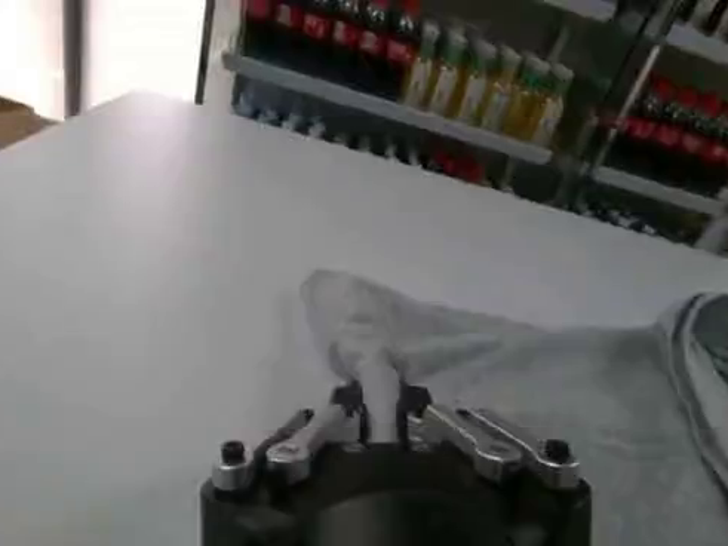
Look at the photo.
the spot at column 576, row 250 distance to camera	50 cm
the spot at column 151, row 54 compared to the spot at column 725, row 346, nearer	the spot at column 725, row 346
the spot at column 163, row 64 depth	178 cm
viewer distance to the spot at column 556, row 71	126 cm
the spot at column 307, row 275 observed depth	31 cm
